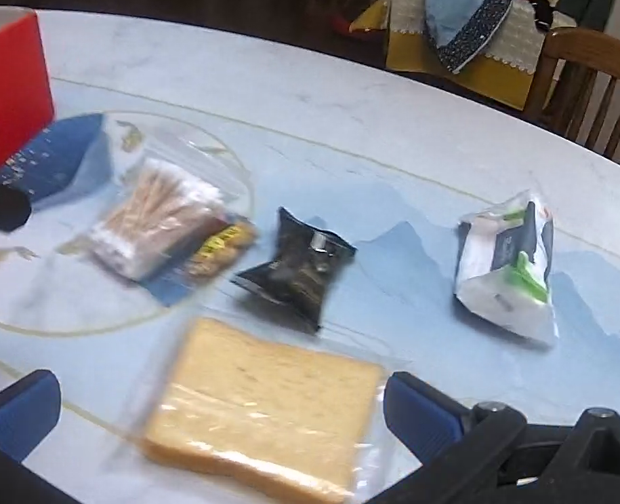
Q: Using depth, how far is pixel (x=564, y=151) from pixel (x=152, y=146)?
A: 43.2 centimeters.
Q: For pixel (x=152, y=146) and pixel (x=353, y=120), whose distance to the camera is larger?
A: Pixel (x=353, y=120).
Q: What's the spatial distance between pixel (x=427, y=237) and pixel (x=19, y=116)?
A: 34.6 centimeters.
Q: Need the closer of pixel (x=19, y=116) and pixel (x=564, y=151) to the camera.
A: Pixel (x=19, y=116).
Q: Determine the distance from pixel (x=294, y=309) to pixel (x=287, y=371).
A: 4.7 centimeters.
